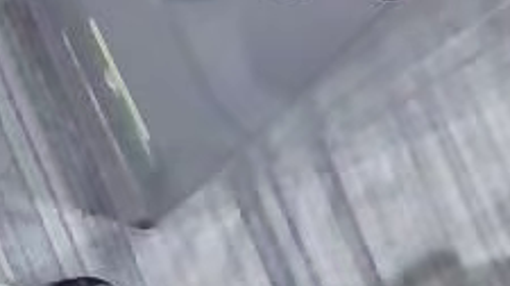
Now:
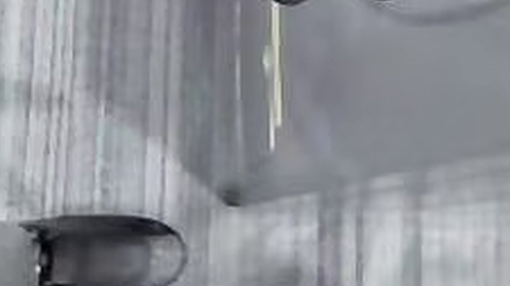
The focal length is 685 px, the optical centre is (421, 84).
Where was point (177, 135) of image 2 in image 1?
[64, 184]
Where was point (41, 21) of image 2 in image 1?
out of view
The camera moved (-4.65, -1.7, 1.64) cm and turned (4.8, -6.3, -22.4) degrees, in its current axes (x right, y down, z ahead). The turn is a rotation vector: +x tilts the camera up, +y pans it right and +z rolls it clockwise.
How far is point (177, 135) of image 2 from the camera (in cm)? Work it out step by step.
In image 1: (64, 184)
Lens distortion: small
With the camera's turn undone = (64, 184) rotated by (-4.8, 6.3, 22.4) degrees = (130, 111)
Shift in x = 130 - 177 = -47 px
Pixels from centre = 130 - 421 = -291 px
Depth = (focal length · move right - pixels from centre · move ahead) / shift = (685 · (-4.65) - (-291) · 1.64) / (-47) = (-3185.25 - (-477.24)) / (-47) = -2708.01 / (-47) = 57.6 cm
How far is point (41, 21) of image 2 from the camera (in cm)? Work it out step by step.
In image 1: out of view, so can't triangulate
Estimated depth ≈ 55.3 cm
